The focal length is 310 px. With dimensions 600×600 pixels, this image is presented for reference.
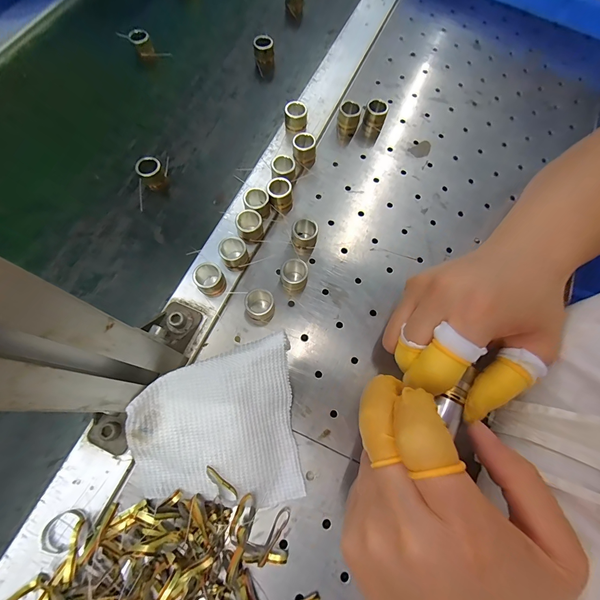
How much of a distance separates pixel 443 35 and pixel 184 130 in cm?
32.1

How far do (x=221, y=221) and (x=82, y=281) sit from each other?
0.120 metres

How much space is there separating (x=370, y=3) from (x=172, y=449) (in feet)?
1.712

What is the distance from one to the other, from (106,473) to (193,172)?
0.247 m

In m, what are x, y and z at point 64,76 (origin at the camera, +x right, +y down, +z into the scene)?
(-0.250, -0.236, 0.328)

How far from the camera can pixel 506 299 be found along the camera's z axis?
0.158m

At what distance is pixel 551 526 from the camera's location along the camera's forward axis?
116 mm

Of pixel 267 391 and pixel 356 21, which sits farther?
pixel 356 21

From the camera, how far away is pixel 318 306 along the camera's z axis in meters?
0.237

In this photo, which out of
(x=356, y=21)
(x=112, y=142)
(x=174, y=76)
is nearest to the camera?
(x=112, y=142)

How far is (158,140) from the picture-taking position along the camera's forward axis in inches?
11.77

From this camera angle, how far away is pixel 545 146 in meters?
0.313

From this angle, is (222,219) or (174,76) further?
(174,76)

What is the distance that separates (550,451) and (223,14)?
527 mm

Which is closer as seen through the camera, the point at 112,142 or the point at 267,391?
the point at 267,391

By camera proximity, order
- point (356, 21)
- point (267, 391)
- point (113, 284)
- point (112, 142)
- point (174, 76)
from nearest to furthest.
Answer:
point (267, 391) → point (113, 284) → point (112, 142) → point (174, 76) → point (356, 21)

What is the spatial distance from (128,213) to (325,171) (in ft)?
0.588

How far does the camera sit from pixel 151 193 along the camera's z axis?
10.91 inches

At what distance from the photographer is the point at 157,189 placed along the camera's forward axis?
279 millimetres

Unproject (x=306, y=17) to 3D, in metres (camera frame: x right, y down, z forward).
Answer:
(0.009, -0.349, 0.382)

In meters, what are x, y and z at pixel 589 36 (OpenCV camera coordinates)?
(0.358, -0.326, 0.382)

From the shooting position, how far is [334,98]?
31.7 centimetres

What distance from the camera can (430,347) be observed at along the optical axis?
157mm
